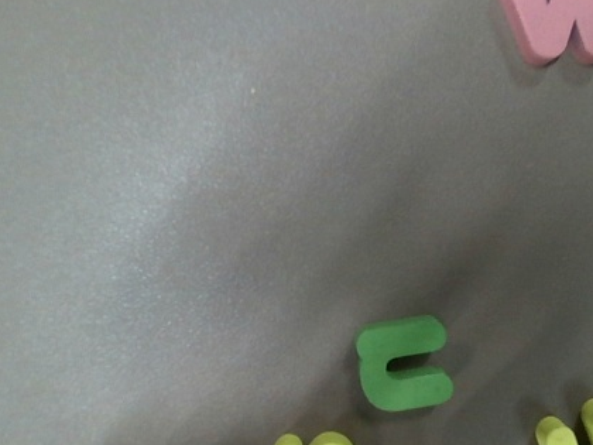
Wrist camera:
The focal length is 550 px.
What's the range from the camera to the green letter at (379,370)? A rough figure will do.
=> ~140 mm.
